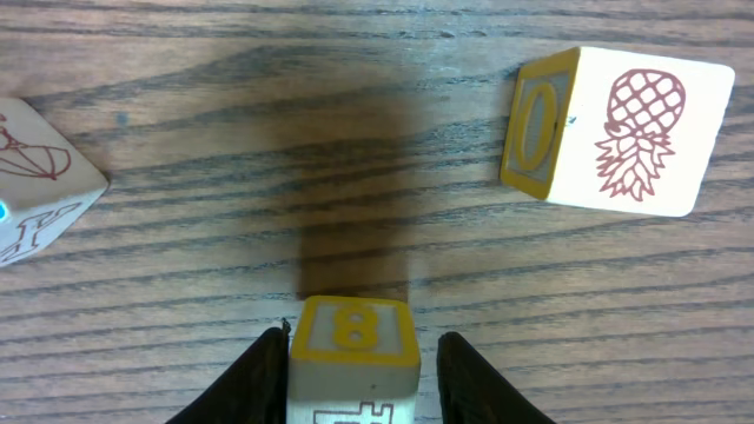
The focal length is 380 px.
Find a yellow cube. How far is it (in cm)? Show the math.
Position in the image: (355, 365)
Endpoints: (290, 358), (420, 365)
Size in the image = √((420 - 290)² + (365 - 358)²) = 130 px
Physical size ≈ 2.7 cm
Depth = focal length × physical size / size in the image = 380 × 2.7 / 130 = 7.9 cm
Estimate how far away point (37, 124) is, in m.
0.093
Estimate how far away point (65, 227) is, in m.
0.102
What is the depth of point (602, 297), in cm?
11.3
